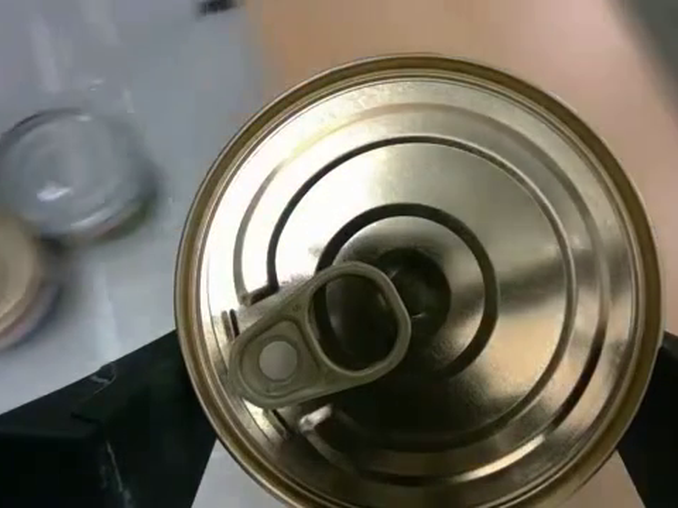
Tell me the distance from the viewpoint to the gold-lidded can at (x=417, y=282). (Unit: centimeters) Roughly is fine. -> The gold-lidded can at (x=417, y=282) sits about 9 cm away.
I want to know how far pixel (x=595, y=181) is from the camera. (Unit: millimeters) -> The camera is 84 mm from pixel (x=595, y=181).
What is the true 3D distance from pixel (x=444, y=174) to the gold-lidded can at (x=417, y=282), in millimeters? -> I get 23 mm.
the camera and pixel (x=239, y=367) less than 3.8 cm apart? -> No
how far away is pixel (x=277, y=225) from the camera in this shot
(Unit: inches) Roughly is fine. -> 4 in, roughly.
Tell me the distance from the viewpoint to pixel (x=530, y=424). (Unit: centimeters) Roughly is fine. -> The camera is 8 cm from pixel (x=530, y=424).
